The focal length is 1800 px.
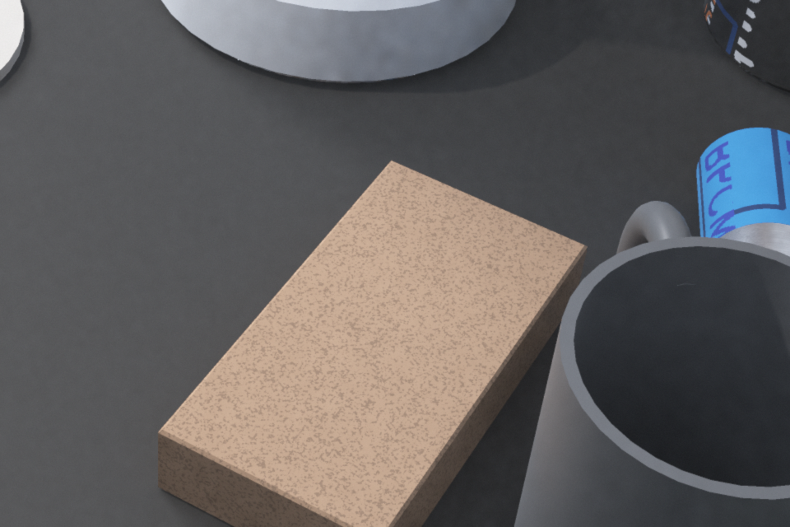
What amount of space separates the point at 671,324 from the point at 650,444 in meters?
0.044

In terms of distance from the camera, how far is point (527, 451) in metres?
0.461

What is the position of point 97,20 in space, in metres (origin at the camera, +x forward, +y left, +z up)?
(0.567, 0.094, 0.076)

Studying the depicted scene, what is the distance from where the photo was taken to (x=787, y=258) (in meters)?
0.399

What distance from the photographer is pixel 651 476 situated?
35.5cm

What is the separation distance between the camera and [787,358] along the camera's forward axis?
1.356ft

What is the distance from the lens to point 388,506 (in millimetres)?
417

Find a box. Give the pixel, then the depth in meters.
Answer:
(373,364), 0.447 meters

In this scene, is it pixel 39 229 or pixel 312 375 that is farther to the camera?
pixel 39 229

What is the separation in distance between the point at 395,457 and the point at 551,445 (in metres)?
0.055

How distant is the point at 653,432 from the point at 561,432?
0.076m

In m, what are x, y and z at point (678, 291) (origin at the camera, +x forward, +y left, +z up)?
(0.409, -0.064, -0.006)

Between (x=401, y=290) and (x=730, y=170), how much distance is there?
103mm

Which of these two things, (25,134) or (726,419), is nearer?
(726,419)

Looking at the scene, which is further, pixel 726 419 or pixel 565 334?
pixel 726 419

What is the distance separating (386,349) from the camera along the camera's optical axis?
0.450m

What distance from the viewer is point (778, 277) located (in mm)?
401

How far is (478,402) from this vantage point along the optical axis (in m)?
0.442
